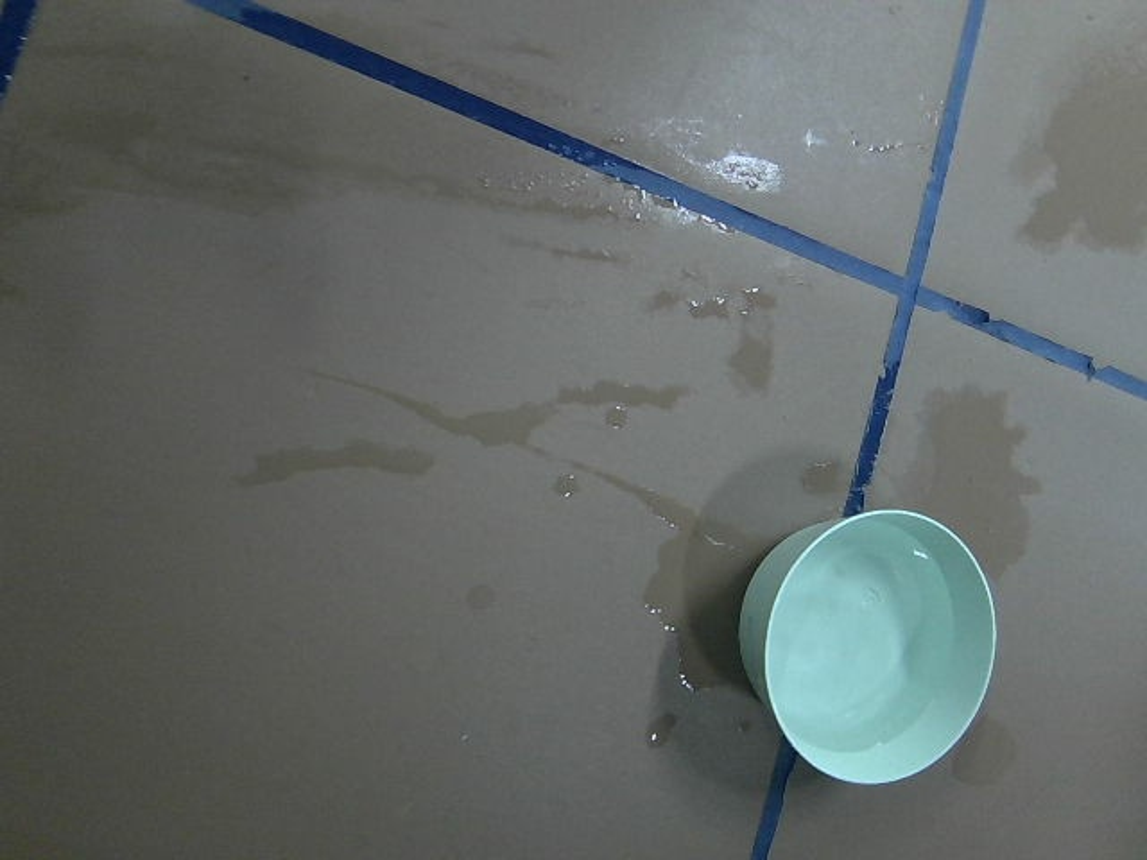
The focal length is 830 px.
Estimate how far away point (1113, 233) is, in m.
0.46
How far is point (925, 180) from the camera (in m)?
0.42
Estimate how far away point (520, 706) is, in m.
0.36
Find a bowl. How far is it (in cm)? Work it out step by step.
Pixel: (866, 610)
Endpoints: (842, 520), (901, 778)
Size in pixels = √((901 − 842)² + (778 − 520)²) = 265 px
True size ≈ 11.7 cm
Distance = focal length × true size ÷ size in pixels = 830 × 11.7 ÷ 265 = 36.6 cm
